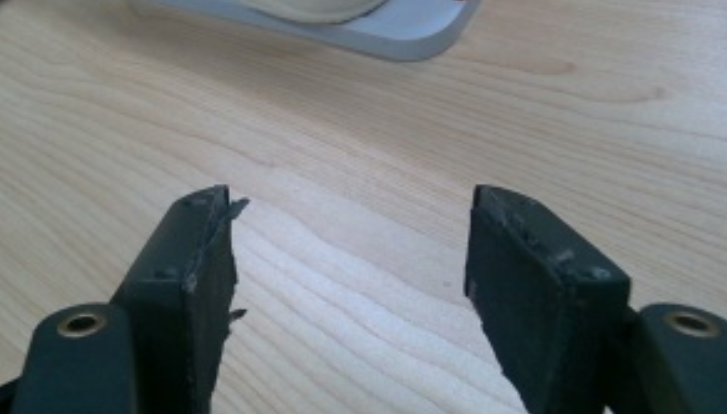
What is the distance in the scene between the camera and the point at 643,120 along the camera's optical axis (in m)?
0.209

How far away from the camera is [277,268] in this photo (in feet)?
0.659

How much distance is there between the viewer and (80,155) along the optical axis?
24.8 cm

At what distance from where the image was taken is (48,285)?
0.213 meters

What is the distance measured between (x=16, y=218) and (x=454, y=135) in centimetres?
19.9

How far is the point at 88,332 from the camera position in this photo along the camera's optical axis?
0.212 ft

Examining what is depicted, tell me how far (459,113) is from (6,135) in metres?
0.229

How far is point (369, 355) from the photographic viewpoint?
0.179m

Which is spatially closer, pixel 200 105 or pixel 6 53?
pixel 200 105

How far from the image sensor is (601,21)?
237 millimetres

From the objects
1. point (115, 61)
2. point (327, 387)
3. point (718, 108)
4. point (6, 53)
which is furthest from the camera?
point (6, 53)

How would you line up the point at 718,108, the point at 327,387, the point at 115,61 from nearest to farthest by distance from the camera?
1. the point at 327,387
2. the point at 718,108
3. the point at 115,61

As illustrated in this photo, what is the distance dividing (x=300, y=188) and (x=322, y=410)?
0.086 m

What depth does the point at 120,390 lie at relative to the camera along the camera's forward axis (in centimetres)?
5.6

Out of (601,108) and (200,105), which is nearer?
(601,108)

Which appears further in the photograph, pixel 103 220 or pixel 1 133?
pixel 1 133

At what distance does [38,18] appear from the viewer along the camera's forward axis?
0.315 m

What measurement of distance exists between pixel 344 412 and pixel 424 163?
0.097m

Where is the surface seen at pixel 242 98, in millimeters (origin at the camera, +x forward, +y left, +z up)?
(249, 57, 51)

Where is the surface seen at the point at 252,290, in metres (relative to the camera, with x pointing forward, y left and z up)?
(0.198, 0.041, -0.031)

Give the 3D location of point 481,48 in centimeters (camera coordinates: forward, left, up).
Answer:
(24.0, -5.1, 6.9)

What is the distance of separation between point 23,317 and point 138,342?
6.94 inches

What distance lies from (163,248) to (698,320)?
0.072 m
